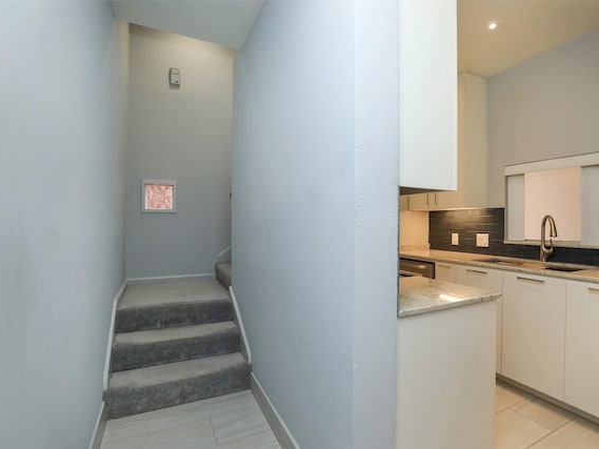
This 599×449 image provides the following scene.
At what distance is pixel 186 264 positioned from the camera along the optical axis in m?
3.72

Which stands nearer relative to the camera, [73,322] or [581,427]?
[73,322]

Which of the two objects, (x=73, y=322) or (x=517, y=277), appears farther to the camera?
(x=517, y=277)

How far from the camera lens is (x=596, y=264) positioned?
7.06 feet

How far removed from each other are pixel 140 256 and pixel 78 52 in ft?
8.42

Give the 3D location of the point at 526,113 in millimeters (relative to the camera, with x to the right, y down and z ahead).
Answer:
(2074, -1016, 2538)

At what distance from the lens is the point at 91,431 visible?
1565 millimetres

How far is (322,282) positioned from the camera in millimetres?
1263

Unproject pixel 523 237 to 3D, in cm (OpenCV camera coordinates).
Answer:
(219, 12, 272)

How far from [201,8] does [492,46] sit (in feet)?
7.52

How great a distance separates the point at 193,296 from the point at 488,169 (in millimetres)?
3210

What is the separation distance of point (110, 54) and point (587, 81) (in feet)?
11.7

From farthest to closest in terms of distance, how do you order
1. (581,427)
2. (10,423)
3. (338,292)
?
(581,427), (338,292), (10,423)

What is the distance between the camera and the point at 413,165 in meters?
1.19

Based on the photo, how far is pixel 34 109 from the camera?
36.5 inches

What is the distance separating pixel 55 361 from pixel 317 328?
98 cm

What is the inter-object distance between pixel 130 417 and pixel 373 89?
2.41 m

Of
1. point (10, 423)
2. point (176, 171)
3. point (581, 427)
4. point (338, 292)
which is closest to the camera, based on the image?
point (10, 423)

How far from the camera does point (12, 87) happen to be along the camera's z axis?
0.79 metres

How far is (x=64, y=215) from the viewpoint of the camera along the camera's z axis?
3.96 feet

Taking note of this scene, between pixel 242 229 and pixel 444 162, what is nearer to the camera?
pixel 444 162

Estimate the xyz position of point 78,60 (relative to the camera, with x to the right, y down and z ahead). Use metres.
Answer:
(-1.00, -0.75, 1.37)

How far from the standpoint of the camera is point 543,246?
240 centimetres
